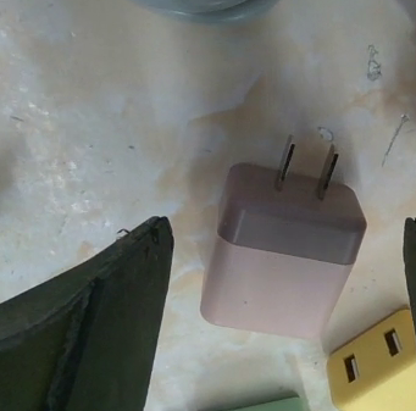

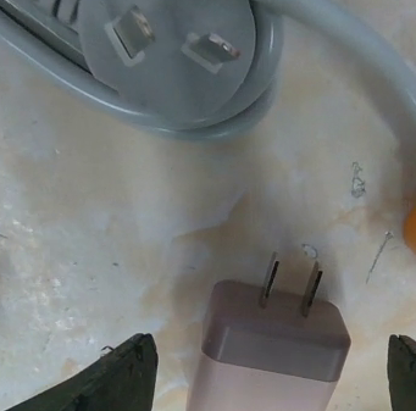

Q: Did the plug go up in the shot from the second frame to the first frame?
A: yes
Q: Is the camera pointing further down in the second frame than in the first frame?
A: no
